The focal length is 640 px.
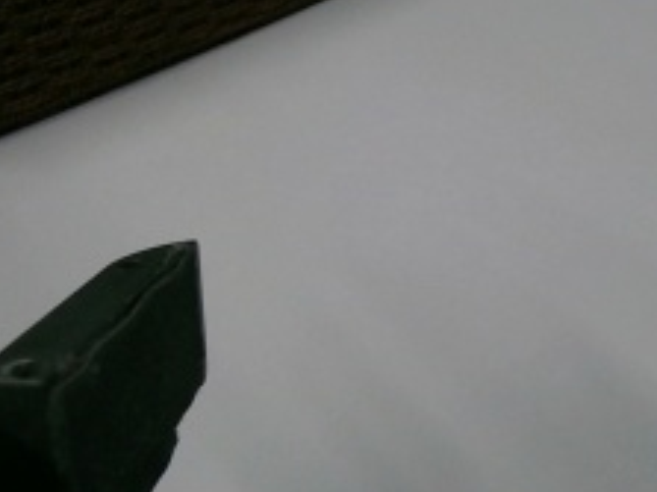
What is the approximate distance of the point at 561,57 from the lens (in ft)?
1.162

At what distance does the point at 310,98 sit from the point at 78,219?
0.137m

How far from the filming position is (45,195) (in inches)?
13.42

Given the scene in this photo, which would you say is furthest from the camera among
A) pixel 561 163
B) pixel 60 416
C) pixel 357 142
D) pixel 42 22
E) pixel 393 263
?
pixel 42 22

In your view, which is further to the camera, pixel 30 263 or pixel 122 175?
pixel 122 175

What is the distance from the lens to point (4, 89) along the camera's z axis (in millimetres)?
371

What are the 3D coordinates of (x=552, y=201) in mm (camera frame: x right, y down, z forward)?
(98, -19, 270)

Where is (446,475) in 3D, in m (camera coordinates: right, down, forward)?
(0.036, 0.070, 0.194)

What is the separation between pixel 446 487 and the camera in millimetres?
191

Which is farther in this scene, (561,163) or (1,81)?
(1,81)

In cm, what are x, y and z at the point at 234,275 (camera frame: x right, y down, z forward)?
(-3.8, 1.2, 27.3)

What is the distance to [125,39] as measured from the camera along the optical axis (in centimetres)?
39.0

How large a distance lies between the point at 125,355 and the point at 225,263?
0.206 m

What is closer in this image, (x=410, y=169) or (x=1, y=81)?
(x=410, y=169)

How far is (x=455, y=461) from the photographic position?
0.196 meters

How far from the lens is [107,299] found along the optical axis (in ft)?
0.263

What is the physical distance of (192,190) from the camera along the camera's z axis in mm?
321

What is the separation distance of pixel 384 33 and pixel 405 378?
26.1cm

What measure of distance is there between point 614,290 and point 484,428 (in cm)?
7.7

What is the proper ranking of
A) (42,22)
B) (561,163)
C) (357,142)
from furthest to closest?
(42,22)
(357,142)
(561,163)

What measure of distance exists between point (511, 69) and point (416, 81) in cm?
5.4

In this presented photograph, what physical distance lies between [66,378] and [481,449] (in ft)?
0.522

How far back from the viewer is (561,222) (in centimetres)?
26.1
